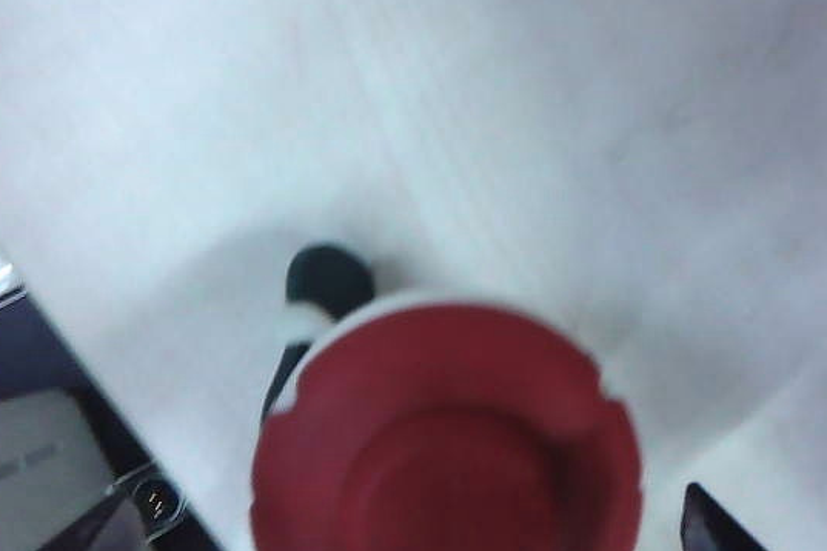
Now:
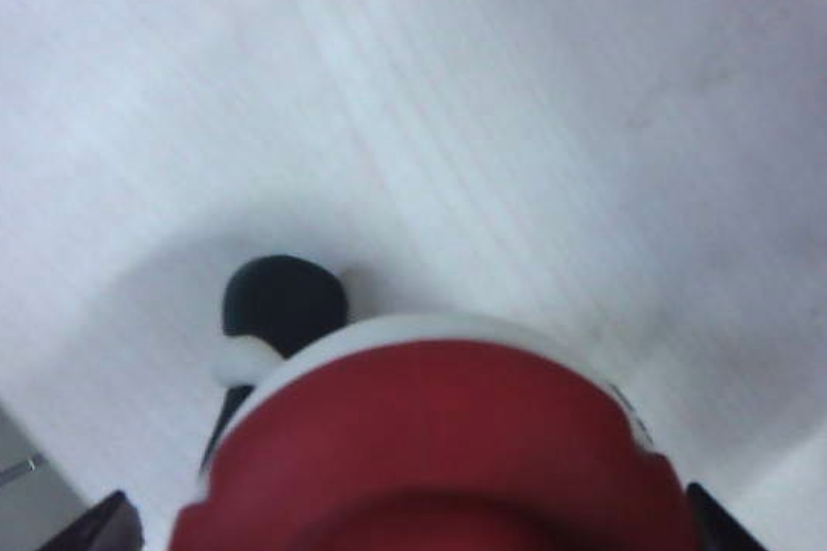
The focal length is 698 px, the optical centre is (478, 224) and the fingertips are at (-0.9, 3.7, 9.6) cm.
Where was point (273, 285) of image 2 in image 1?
[324, 264]
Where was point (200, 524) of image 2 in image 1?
[286, 427]
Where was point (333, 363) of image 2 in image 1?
[386, 317]
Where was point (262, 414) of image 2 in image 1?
[334, 350]
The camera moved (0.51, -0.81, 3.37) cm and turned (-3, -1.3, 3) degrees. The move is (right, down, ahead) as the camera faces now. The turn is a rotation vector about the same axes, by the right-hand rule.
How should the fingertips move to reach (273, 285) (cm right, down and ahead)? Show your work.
Same point in image 1: (324, 264)
Lens distortion: small
Without the rotation = (324, 264) rotated by (3, 1.3, -3) degrees = (342, 235)
Shift in x = 342 − 273 = 69 px
Pixels from centre = 342 − 478 = -136 px
Depth = (focal length × move right − pixels from centre × move ahead) / shift = (698 × 0.51 − (-136) × 3.37) / 69 = (355.98 − (-458.32)) / 69 = 814.3 / 69 = 11.8 cm
Right of the camera = (x − centre x) × depth / focal length = (273 − 478) × 11.8 / 698 = -3.5 cm
Down from the camera = (y − centre y) × depth / focal length = (285 − 224) × 11.8 / 698 = 1.0 cm
Offset = (right, down, depth) − fingertips = (-3.5, 1.0, 11.8) − (-0.9, 3.7, 9.6) = (-2.6, -2.7, 2.2) cm
Between the fingers? no
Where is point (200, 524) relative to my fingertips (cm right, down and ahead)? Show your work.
Same point in image 1: (286, 427)
Lens distortion: small
Without the rotation = (286, 427) rotated by (3, 1.3, -3) degrees = (315, 396)
Shift in y = 396 − 524 = -128 px
Pixels from centre = 396 − 224 = 172 px
Depth = (focal length × move down − pixels from centre × move ahead) / shift = (698 × (-0.81) − 172 × 3.37) / (-128) = (-565.38 − 579.64) / (-128) = -1145.02 / (-128) = 8.9 cm
Right of the camera = (x − centre x) × depth / focal length = (200 − 478) × 8.9 / 698 = -3.5 cm
Down from the camera = (y − centre y) × depth / focal length = (524 − 224) × 8.9 / 698 = 3.8 cm
Offset = (right, down, depth) − fingertips = (-3.5, 3.8, 8.9) − (-0.9, 3.7, 9.6) = (-2.6, 0.1, -0.7) cm
Between the fingers? maybe
